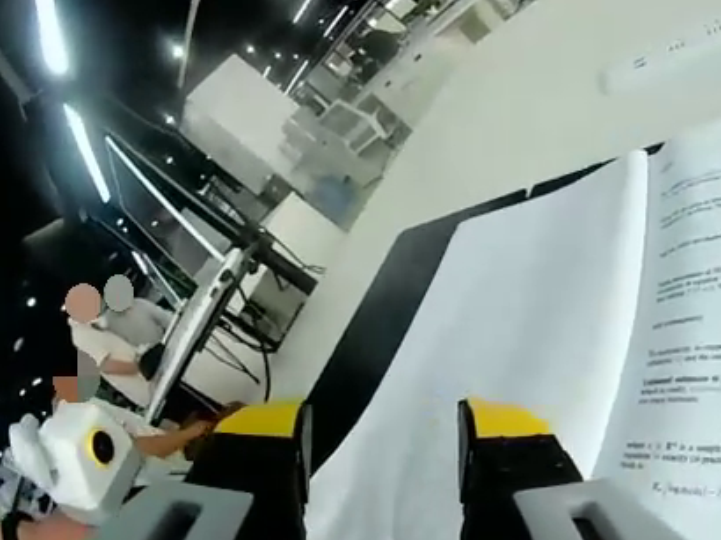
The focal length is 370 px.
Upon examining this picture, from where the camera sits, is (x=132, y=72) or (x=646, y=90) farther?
(x=132, y=72)

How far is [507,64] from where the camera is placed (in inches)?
20.83

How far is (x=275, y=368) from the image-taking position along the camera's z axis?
52.6 centimetres

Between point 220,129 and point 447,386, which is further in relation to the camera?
point 220,129

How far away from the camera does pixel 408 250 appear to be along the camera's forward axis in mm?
405

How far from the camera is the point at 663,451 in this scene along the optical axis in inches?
3.55

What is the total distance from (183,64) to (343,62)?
6.640 ft

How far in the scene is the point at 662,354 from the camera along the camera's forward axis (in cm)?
11.3

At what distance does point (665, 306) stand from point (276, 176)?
431.2 cm

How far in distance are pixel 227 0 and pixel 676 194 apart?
4.58 m

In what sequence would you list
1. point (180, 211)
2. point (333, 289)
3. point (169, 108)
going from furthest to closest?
point (169, 108), point (333, 289), point (180, 211)

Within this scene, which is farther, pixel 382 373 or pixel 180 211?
pixel 180 211

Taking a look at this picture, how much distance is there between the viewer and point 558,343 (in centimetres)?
17.0

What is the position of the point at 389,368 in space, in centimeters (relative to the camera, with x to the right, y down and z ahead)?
(2.3, 8.0, 29.4)

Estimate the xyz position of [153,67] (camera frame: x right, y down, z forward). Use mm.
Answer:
(-2265, -2120, 3118)

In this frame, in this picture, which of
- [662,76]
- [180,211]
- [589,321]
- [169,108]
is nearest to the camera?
[589,321]

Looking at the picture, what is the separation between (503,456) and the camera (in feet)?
0.26

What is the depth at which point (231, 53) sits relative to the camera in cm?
407.1

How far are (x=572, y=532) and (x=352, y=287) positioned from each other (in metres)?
0.43

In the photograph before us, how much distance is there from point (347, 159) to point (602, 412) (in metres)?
3.58

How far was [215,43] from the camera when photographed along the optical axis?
3.68 meters

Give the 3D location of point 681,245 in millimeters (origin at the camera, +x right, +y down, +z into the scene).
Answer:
(151, -8, 127)

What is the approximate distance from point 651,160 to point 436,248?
218 millimetres
